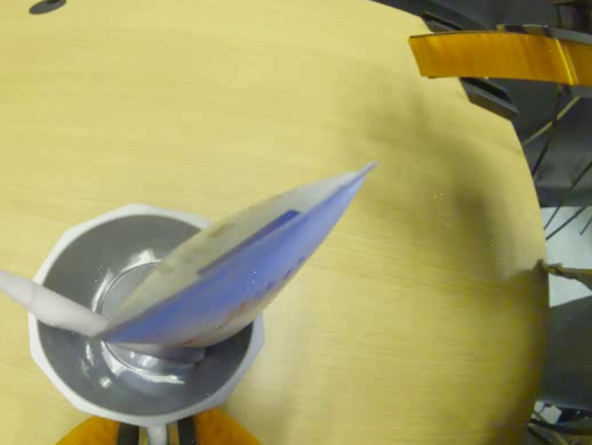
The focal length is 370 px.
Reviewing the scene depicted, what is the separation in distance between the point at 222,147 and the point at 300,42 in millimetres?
197

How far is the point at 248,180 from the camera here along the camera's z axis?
0.26m

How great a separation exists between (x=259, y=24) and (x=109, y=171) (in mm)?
272

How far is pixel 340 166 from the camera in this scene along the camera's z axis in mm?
288

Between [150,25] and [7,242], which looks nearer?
[7,242]

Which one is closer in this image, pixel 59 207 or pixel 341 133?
pixel 59 207

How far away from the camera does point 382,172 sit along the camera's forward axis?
0.982 feet

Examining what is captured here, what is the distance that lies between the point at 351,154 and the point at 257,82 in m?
0.11

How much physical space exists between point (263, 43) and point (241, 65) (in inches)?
2.13

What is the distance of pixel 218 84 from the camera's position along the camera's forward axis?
30.3 cm

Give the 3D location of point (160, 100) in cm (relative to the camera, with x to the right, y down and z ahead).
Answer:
(-10.6, -12.1, 28.1)

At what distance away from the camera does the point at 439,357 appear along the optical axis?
0.808 ft

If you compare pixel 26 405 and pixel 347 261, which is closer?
pixel 26 405

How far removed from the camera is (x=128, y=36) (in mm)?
317

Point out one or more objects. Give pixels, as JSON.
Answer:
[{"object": "cup", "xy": [81, 359]}]

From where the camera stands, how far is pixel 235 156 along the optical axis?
0.27 meters

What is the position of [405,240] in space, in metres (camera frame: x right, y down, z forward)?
(0.087, 0.014, 0.277)

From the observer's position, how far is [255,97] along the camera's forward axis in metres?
0.30
